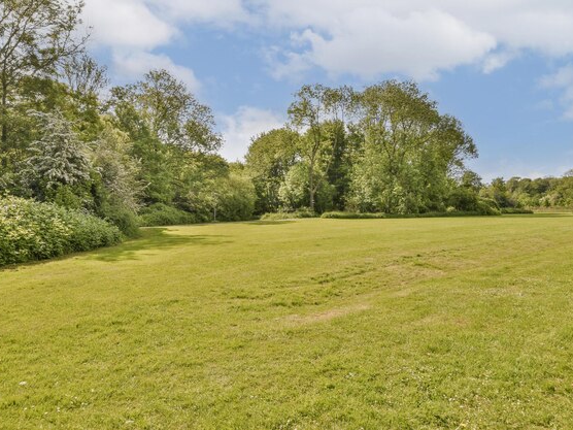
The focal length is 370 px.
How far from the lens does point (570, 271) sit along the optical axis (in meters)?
9.49

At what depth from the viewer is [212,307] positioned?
271 inches

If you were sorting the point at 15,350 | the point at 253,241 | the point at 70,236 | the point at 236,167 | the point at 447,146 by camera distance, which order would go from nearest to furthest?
the point at 15,350
the point at 70,236
the point at 253,241
the point at 447,146
the point at 236,167

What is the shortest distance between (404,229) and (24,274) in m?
17.3

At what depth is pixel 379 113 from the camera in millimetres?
44089

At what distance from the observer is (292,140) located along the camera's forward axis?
47398 millimetres

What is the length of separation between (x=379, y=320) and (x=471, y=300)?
7.62 feet

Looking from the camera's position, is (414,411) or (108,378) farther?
(108,378)

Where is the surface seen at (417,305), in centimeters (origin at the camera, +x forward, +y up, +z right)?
(705, -175, 254)

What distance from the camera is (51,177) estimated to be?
1571 centimetres

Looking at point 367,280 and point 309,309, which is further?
point 367,280

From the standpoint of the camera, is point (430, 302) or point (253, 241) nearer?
point (430, 302)

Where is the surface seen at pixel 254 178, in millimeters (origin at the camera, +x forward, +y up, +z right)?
(55011, 5423, -4849)

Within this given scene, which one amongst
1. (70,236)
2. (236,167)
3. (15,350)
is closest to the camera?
(15,350)

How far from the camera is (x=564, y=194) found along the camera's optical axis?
74.8 meters

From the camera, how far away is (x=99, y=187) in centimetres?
1812

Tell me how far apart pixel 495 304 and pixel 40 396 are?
7.33 meters

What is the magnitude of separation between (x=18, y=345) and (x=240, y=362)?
3244 millimetres

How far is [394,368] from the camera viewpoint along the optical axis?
4.61 m

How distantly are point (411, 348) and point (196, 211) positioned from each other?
1457 inches

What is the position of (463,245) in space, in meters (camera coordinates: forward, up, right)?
(13.25, -1.12, 6.44)

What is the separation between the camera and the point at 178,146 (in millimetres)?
40987

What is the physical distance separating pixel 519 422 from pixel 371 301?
3.94 m
